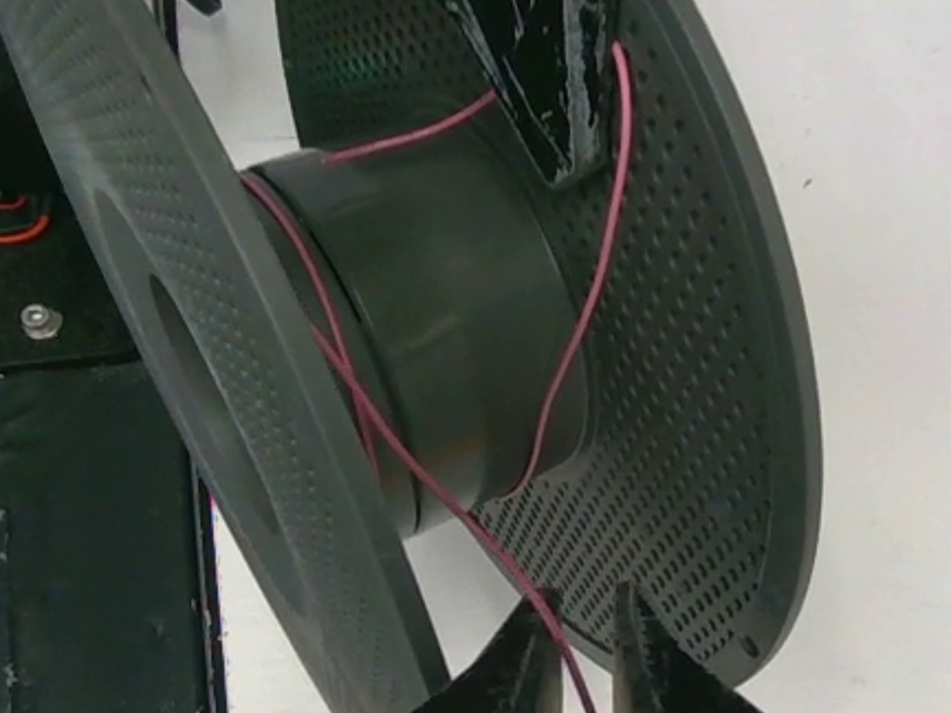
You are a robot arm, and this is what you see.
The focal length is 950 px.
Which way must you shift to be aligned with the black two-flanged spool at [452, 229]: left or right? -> Left, as far as I can tell.
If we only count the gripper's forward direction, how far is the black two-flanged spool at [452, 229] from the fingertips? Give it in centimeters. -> 5.3 cm ahead.
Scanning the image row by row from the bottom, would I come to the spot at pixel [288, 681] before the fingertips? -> Yes.
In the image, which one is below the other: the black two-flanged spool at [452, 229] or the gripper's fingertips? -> In the image, the gripper's fingertips are below the black two-flanged spool at [452, 229].
